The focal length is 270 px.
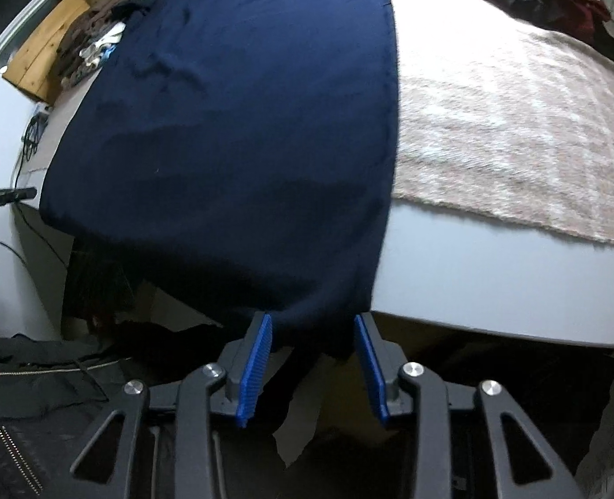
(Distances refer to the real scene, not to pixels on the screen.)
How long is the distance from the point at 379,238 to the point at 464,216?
2.12 inches

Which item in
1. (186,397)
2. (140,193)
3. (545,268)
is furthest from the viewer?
(140,193)

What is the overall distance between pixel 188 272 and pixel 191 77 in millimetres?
175

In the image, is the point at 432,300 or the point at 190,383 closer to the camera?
the point at 190,383

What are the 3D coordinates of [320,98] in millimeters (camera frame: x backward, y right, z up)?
(-170, 9, 105)

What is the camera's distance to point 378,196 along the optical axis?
149 mm

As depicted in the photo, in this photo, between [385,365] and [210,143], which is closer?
[385,365]

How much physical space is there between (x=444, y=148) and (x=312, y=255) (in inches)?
4.25

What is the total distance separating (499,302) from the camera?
12.4 cm

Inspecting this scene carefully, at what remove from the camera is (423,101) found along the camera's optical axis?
15.9 cm

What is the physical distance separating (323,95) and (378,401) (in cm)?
18.4

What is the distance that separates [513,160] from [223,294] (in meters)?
0.20

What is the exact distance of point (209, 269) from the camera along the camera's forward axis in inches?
5.77

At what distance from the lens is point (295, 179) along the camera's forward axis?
154 mm

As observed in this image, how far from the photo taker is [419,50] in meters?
0.17

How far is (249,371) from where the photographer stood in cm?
8.3

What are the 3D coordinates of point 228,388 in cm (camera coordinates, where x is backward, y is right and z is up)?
(-7.5, -2.5, -4.3)

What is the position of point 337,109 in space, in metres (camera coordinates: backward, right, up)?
(-0.166, 0.020, 0.094)

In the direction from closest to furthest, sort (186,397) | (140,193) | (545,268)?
(186,397) < (545,268) < (140,193)

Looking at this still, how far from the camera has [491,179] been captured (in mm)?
137

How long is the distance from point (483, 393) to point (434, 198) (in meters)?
0.11

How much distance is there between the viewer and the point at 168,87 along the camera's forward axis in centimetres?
19.4

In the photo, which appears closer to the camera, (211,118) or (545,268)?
(545,268)
